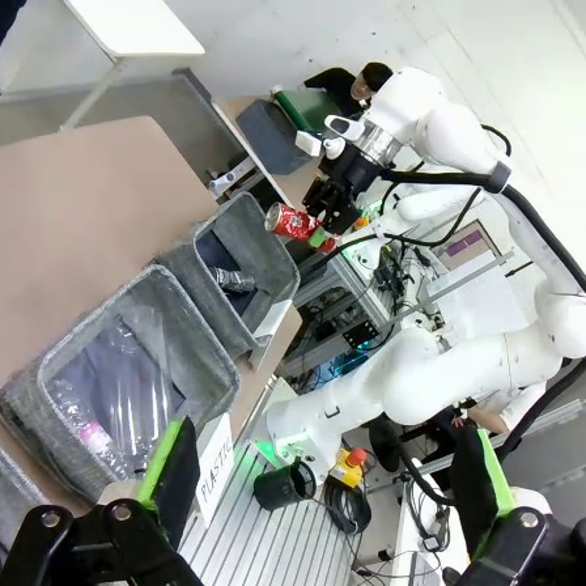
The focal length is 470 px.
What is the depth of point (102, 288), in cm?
67.0
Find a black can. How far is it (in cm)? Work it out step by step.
Pixel: (289, 484)
Endpoints: (277, 469), (291, 502)
Size in pixels = √((291 − 277)² + (502 − 469)²) = 36 px
True size ≈ 7.2 cm
Depth = focal length × true size / size in pixels = 470 × 7.2 / 36 = 94.0 cm
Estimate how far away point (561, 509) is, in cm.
238.9
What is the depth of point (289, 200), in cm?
188.0
